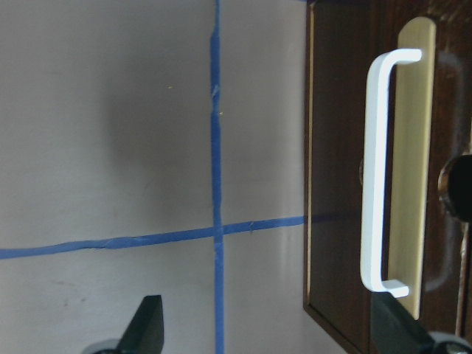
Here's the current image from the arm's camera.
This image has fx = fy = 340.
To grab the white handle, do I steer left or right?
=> Right.
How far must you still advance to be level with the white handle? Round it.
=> 7 cm.
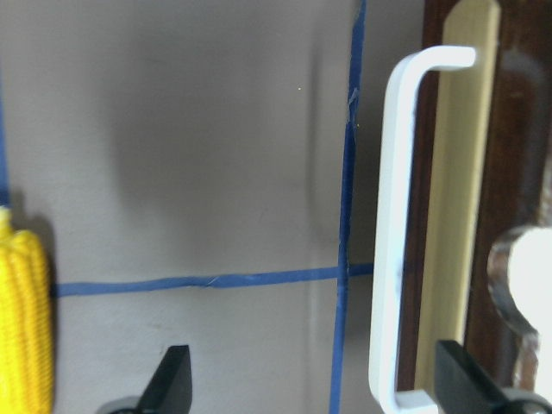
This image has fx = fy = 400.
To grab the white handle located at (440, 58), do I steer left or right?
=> Right.
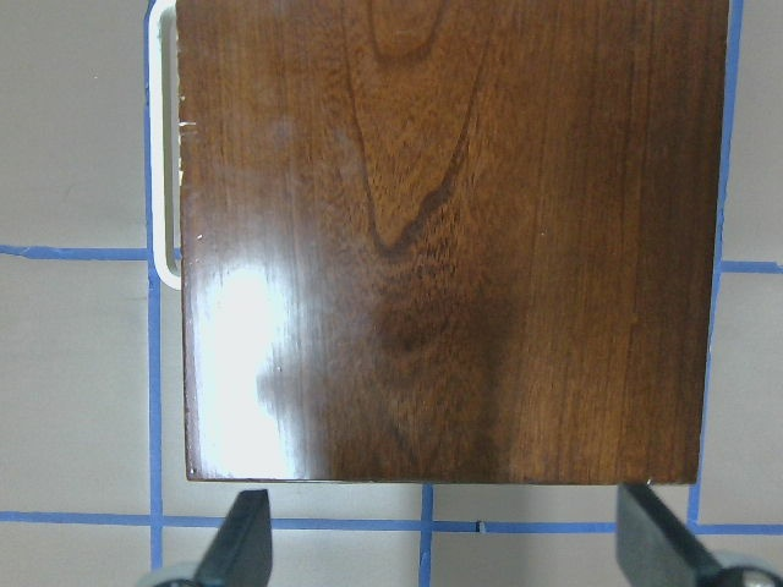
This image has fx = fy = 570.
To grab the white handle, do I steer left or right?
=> Left.
